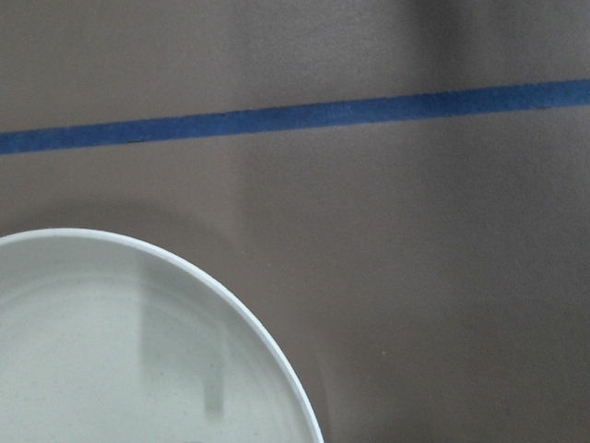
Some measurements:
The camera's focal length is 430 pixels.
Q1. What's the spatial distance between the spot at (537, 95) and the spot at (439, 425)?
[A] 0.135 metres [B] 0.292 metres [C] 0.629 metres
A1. A

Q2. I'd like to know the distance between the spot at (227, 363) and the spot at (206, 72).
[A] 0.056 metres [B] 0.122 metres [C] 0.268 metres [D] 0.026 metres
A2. B

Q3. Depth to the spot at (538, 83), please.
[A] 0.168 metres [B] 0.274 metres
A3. A

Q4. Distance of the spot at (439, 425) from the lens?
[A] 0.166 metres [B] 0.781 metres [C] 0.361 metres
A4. A

